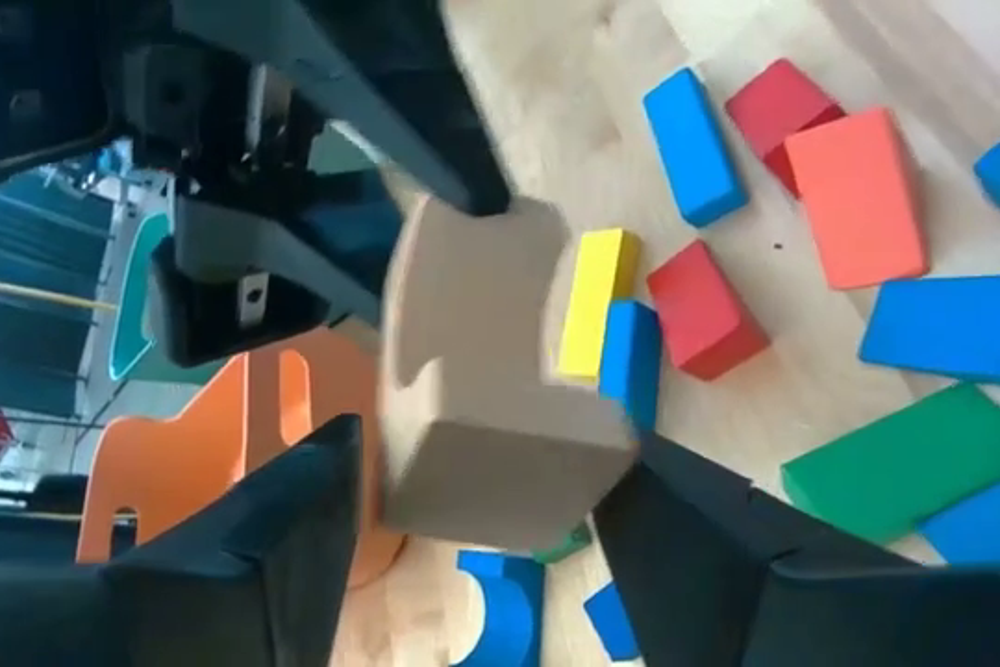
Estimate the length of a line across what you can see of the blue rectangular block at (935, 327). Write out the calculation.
Real span ≈ 2.9 cm
Opposite edges: (935, 278), (935, 373)
Apparent span = 373 − 278 = 95 px
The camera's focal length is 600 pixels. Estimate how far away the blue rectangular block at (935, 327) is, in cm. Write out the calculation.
Depth = focal length × real span ÷ apparent span = 600 × 2.9 ÷ 95 = 18.3 cm
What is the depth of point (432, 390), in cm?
8.0
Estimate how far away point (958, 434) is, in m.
0.174
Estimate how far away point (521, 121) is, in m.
0.379
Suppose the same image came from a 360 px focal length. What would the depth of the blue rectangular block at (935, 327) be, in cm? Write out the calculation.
Depth = focal length × real span ÷ apparent span = 360 × 2.9 ÷ 95 = 11.0 cm
